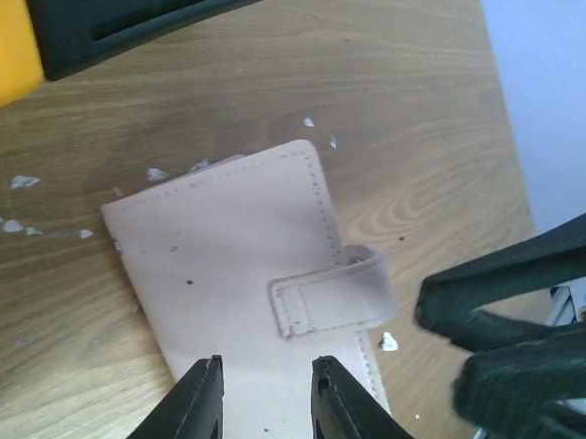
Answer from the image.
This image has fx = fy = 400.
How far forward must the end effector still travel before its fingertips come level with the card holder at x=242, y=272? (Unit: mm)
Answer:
Approximately 44 mm.
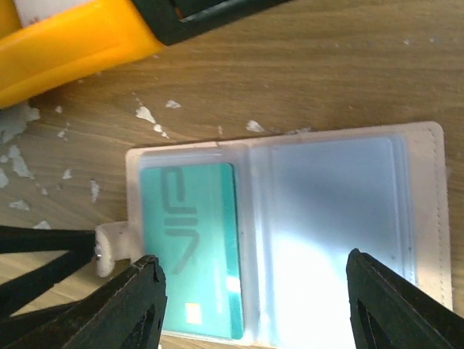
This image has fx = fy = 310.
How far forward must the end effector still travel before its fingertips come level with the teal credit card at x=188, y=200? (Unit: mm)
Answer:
Approximately 61 mm.
